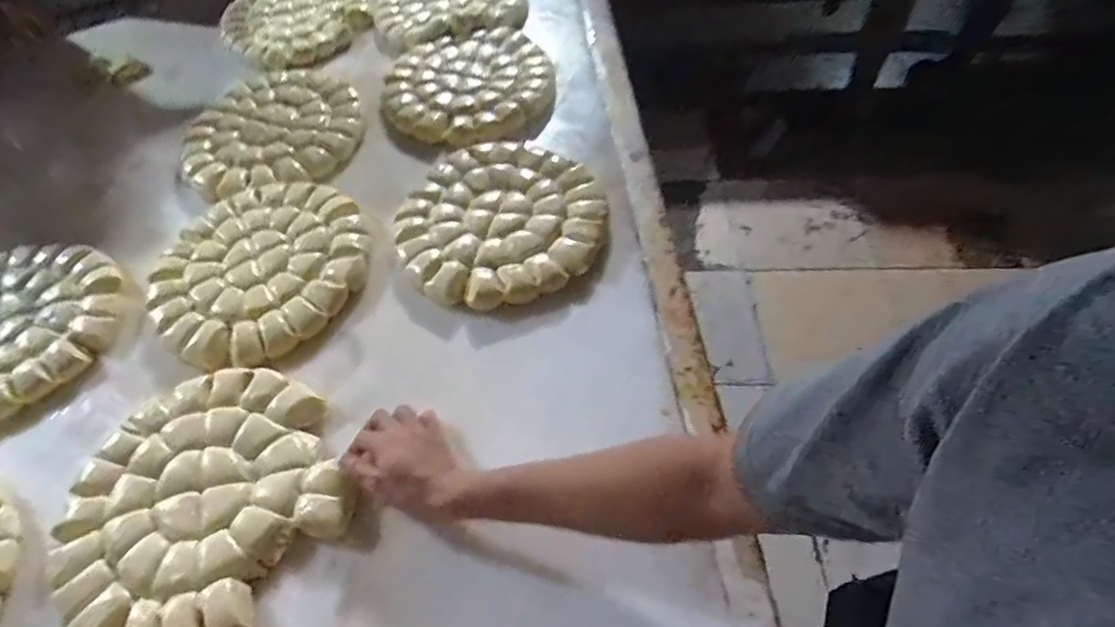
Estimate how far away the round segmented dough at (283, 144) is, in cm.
90.1
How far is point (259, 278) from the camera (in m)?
0.728
